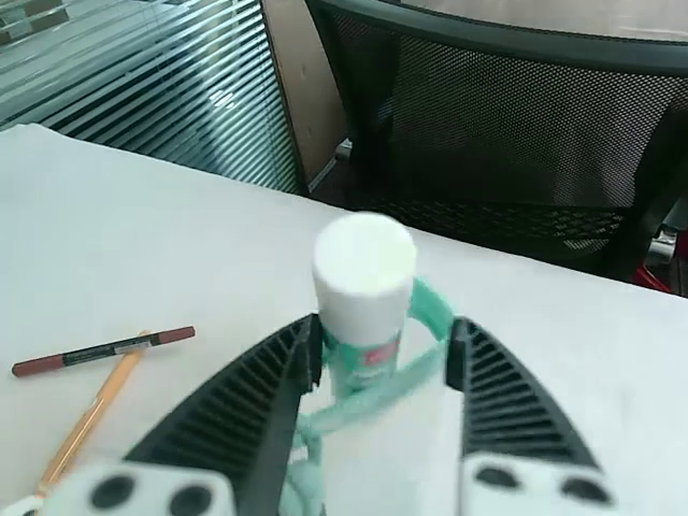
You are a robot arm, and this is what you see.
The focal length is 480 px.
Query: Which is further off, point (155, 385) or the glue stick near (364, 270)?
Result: Point (155, 385) is the more distant one.
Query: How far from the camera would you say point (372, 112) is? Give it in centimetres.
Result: 61.7 cm or so.
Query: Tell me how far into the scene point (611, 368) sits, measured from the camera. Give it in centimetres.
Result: I'd estimate 37.3 cm.
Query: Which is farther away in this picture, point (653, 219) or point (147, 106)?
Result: Point (147, 106).
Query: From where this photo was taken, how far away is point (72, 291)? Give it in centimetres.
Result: Roughly 42.9 cm.
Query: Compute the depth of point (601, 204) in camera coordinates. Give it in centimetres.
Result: 58.8 cm from the camera.
